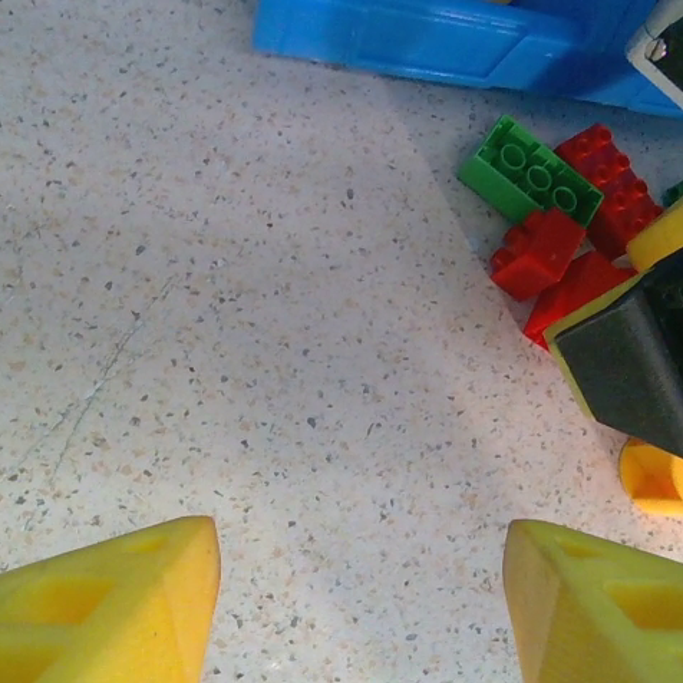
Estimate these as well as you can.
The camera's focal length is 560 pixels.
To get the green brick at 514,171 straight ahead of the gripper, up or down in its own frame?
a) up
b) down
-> a) up
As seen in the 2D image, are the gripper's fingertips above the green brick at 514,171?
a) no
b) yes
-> a) no
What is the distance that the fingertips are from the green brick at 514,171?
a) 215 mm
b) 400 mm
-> a) 215 mm
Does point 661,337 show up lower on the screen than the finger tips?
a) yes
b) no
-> b) no
